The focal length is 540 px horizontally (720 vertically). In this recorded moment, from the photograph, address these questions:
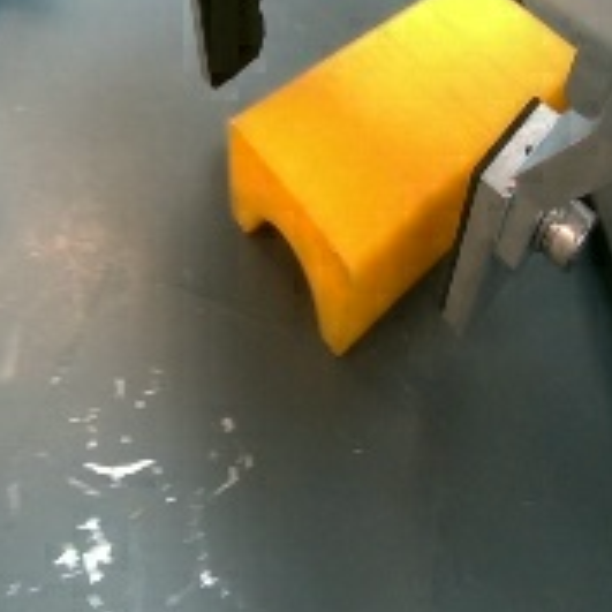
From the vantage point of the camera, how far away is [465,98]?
146 millimetres

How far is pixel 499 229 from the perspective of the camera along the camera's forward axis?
115 millimetres

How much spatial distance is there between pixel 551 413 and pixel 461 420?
2.4 cm

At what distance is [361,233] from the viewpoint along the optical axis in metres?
0.123

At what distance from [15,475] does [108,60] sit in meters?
0.114

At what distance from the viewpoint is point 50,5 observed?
7.83 inches

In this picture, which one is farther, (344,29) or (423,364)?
(344,29)

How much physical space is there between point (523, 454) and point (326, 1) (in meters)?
0.150

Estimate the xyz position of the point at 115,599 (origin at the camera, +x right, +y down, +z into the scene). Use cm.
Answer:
(-3.9, 4.5, 11.3)

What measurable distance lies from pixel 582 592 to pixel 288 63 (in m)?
0.151

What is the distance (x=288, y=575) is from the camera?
0.386 ft

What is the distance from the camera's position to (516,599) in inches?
4.65

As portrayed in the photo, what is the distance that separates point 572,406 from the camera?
0.139 meters

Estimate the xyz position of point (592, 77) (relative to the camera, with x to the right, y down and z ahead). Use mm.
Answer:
(49, -29, 89)

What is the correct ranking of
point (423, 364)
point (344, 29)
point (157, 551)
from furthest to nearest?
point (344, 29)
point (423, 364)
point (157, 551)

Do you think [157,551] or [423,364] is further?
[423,364]

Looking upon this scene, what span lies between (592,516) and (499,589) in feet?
0.092

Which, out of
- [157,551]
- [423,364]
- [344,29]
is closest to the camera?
[157,551]

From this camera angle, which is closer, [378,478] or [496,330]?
[378,478]

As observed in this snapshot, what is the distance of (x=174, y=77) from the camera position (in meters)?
0.186

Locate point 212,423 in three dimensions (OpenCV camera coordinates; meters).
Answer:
(-0.022, 0.021, 0.131)

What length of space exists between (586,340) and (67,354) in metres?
0.138

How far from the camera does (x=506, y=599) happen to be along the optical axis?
118 mm
